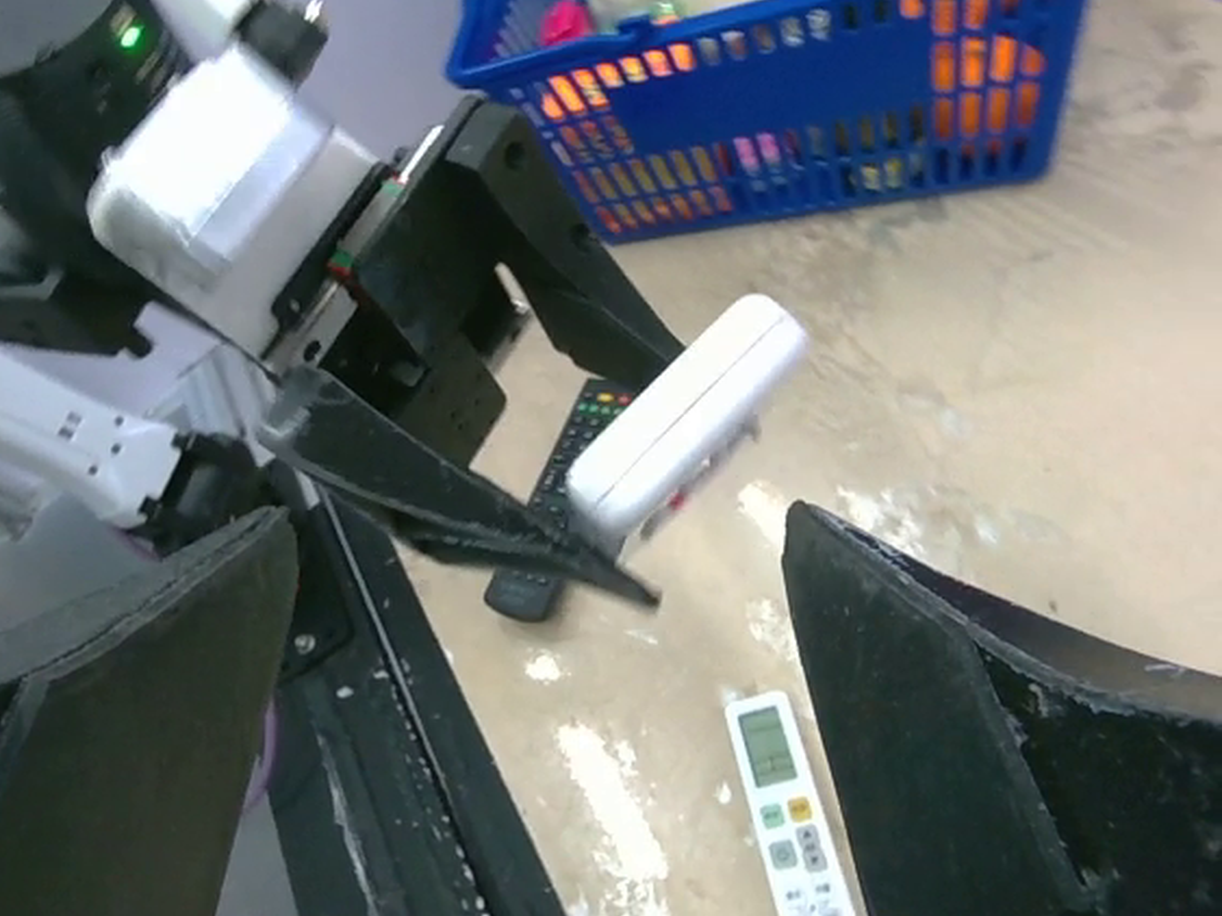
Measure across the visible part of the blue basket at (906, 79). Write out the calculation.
True size ≈ 37.4 cm
Edges: (448, 62), (1071, 62)
Size in pixels = 1071 − 448 = 623 px
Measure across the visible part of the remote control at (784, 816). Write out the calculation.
True size ≈ 3.4 cm
Edges: (754, 826), (821, 805)
Size in pixels = √((821 − 754)² + (826 − 805)²) = 70 px
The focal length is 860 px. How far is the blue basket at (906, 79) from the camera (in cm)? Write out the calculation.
Distance from the camera = focal length × true size ÷ size in pixels = 860 × 37.4 ÷ 623 = 51.6 cm
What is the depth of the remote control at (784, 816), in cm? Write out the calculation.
Distance from the camera = focal length × true size ÷ size in pixels = 860 × 3.4 ÷ 70 = 41.8 cm
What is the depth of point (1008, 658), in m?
0.079
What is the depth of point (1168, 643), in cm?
40.7
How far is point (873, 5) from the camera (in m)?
0.469
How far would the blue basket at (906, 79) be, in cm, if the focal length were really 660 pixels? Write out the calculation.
Distance from the camera = focal length × true size ÷ size in pixels = 660 × 37.4 ÷ 623 = 39.6 cm
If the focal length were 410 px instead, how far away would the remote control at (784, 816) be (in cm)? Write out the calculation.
Distance from the camera = focal length × true size ÷ size in pixels = 410 × 3.4 ÷ 70 = 19.9 cm
